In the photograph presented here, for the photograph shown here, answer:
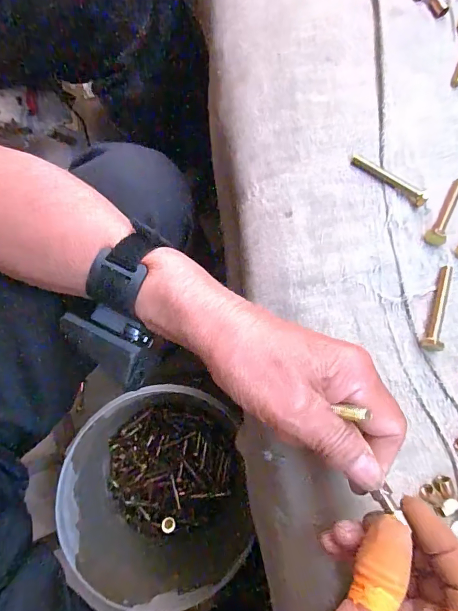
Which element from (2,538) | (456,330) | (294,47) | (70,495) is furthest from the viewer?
(70,495)

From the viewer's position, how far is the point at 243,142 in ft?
0.999

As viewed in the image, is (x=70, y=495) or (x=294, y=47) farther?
(x=70, y=495)

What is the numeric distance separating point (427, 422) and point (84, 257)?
0.250 meters

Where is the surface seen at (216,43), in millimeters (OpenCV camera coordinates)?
(-11, -232, 338)

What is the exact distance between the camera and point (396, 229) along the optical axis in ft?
0.954

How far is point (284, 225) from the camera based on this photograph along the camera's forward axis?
0.287 meters

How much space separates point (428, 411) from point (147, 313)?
0.199 meters

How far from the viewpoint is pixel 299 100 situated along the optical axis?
0.305 m

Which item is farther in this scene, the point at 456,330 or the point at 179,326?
the point at 456,330

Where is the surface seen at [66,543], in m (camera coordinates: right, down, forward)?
(-0.194, 0.285, 0.456)

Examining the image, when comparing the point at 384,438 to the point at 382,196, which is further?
the point at 382,196

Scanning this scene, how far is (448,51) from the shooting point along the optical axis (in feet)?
1.107

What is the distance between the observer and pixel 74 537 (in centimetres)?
47.3

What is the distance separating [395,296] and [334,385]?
0.124 meters

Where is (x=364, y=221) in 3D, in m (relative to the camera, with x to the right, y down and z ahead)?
(0.104, -0.064, 0.289)

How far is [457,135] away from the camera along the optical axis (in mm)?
317

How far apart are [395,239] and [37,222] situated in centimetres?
25.4

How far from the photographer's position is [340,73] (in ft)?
1.021

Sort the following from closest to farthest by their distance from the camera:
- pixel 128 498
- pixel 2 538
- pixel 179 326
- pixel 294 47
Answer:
pixel 179 326 < pixel 294 47 < pixel 2 538 < pixel 128 498

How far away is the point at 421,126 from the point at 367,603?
0.329 metres

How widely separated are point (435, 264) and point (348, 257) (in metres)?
0.066

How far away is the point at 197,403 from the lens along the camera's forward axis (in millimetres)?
636
